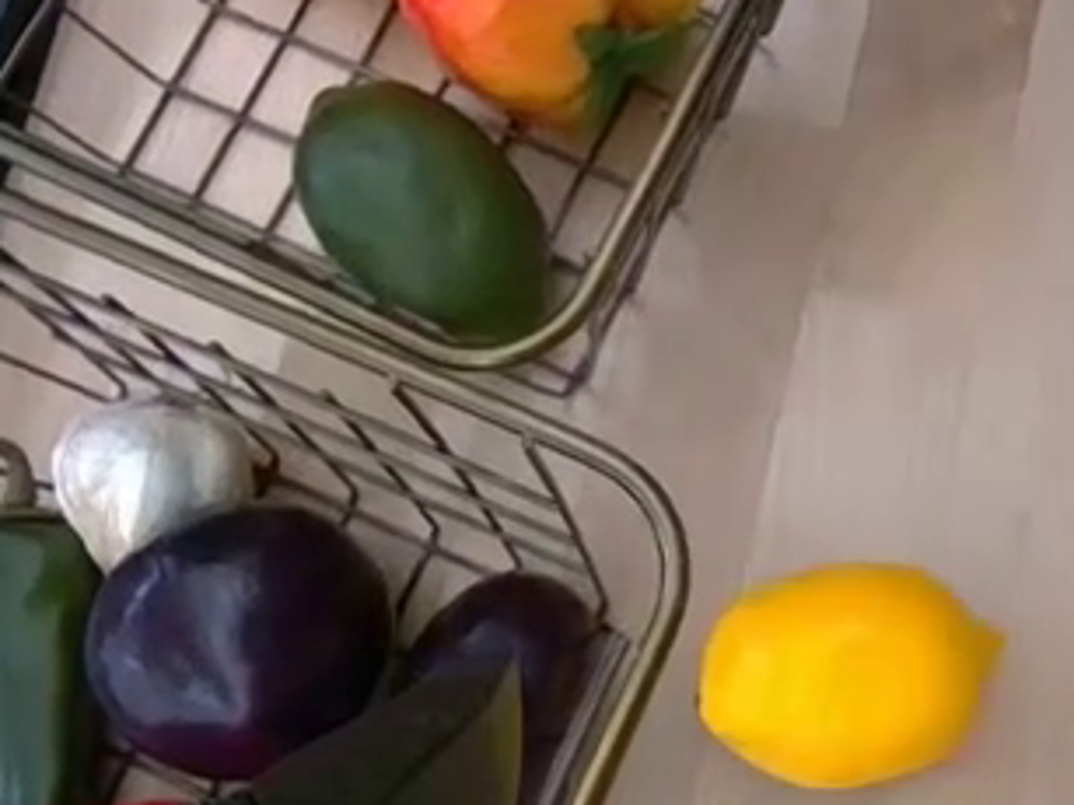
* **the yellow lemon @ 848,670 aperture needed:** 7 cm
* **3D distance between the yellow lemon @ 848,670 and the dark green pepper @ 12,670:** 20 cm
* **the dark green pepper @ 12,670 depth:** 27 cm
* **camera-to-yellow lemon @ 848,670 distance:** 25 cm
